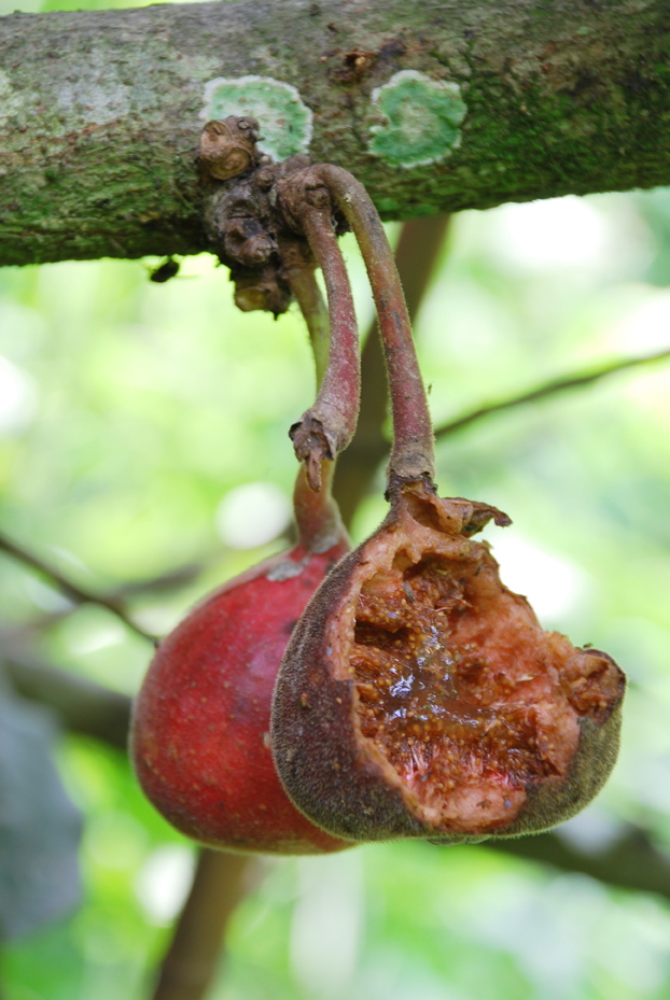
The fruit stalk located at x=391, y=332 is at a depth of 19.0 centimetres.
The split open fruit located at x=433, y=656 appears at a camera distance of 19.9 centimetres.
From the lens, the surface at x=111, y=129 is about 21.9 centimetres away.
The actual distance between the split open fruit located at x=433, y=656 and the whole red fruit located at x=231, y=709 is close to 3.5 centimetres.
The range from the camera to the whole red fruit located at x=231, y=709 is 21.7 centimetres.
